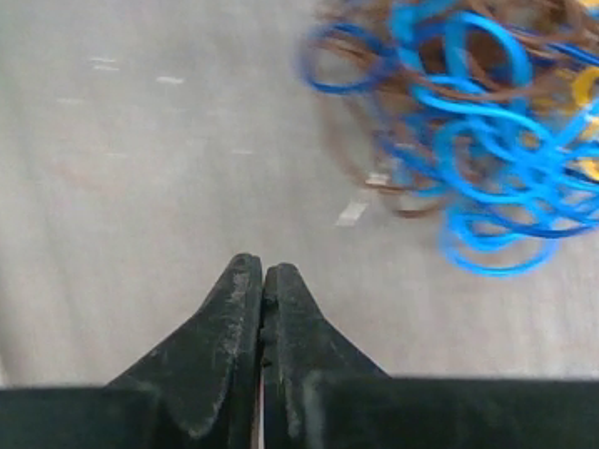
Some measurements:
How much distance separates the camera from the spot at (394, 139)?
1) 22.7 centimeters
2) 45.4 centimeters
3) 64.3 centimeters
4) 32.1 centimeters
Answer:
1
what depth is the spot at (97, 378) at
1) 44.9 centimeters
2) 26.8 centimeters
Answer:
2
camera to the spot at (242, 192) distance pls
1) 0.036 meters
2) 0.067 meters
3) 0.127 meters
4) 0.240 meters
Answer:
4
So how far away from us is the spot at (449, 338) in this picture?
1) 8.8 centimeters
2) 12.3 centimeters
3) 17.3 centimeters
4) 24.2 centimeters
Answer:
4
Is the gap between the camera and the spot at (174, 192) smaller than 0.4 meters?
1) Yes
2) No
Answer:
1
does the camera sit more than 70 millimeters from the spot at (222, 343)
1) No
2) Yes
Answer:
2
